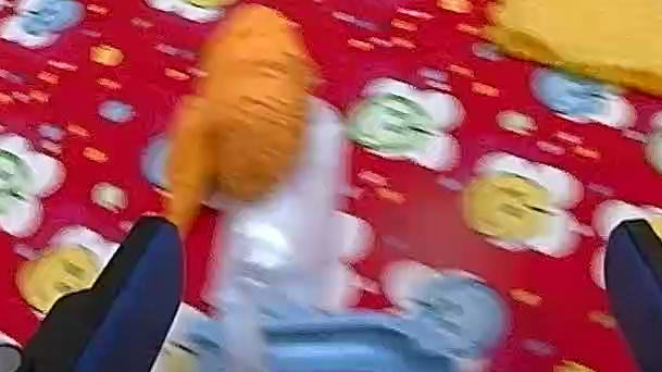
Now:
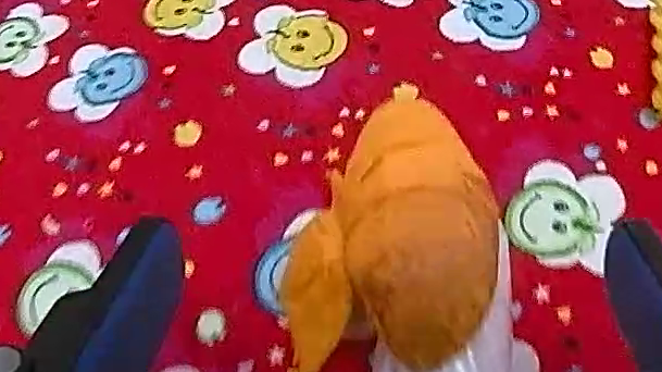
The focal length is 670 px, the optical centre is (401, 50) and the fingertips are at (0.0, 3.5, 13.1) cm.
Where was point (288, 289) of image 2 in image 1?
[169, 168]
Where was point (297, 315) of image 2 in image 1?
[173, 186]
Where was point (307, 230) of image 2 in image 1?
[182, 117]
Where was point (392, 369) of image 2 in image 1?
[231, 214]
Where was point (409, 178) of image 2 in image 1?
[240, 54]
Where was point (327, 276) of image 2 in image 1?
[185, 144]
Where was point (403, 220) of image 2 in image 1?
[232, 85]
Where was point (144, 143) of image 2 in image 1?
[73, 63]
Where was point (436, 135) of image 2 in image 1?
[271, 30]
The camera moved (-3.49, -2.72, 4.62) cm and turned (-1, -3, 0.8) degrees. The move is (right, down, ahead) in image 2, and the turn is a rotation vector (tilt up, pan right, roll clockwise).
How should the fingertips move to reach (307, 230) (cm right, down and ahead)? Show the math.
Match in image 1: (182, 117)
Lens distortion: small
Corrected for the turn = (182, 117) rotated by (1, 3, -0.8) degrees = (221, 107)
Disparity in y = 107 − 230 = -123 px
Pixels from centre = 107 − 50 = 57 px
Depth = (focal length × move down − pixels from centre × move ahead) / disparity = (670 × (-2.72) − 57 × 4.62) / (-123) = (-1822.4 − 263.34) / (-123) = -2085.74 / (-123) = 17.0 cm
Right of the camera ≈ -2.4 cm
Down from the camera ≈ 4.7 cm
From the fingertips = (right, down, depth) − fingertips = (-2.4, 4.7, 17.0) − (0.0, 3.5, 13.1) = (-2.4, 1.2, 3.9) cm
Would closing now pinch that exact spot? no
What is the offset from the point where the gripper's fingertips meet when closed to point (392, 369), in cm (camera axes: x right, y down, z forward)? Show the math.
Match in image 1: (231, 214)
Lens distortion: too large to triangulate
Depth ≈ 13.6 cm
Right of the camera ≈ -0.2 cm
Down from the camera ≈ 7.0 cm
From the fingertips = (right, down, depth) − fingertips = (-0.2, 7.0, 13.6) − (0.0, 3.5, 13.1) = (-0.2, 3.5, 0.5) cm
Would closing now pinch that exact spot? no
